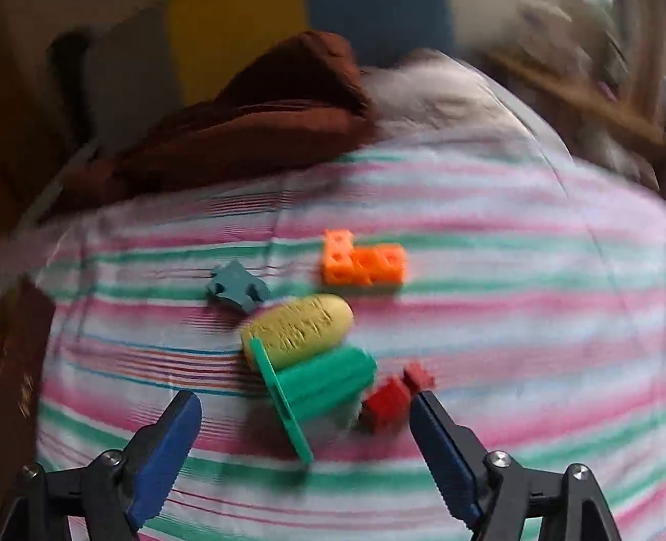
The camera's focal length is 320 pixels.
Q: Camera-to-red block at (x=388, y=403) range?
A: 15.1cm
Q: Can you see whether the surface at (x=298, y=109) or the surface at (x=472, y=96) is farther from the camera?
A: the surface at (x=472, y=96)
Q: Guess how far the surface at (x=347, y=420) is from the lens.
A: 17.2cm
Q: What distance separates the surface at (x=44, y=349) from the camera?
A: 21.4cm
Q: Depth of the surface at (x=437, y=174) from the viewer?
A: 32.2cm
